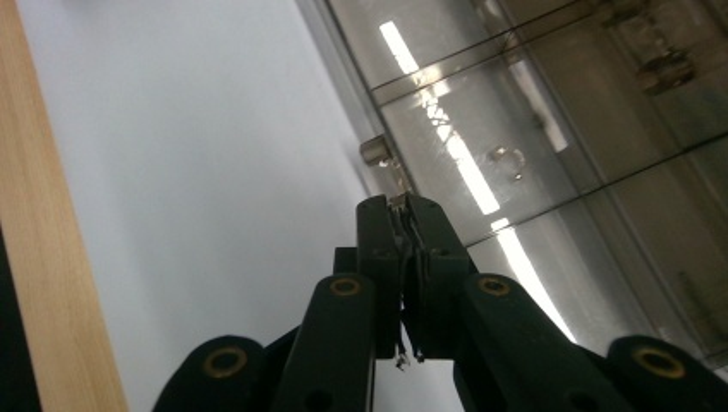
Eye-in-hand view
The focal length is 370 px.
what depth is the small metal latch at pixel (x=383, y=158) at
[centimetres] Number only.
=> 14.6
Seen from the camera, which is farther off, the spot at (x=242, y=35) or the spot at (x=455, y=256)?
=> spot at (x=242, y=35)
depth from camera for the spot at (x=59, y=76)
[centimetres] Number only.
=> 18.1
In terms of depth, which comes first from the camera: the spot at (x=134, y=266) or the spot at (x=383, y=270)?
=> spot at (x=383, y=270)
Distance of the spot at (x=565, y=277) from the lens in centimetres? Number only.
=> 15.2
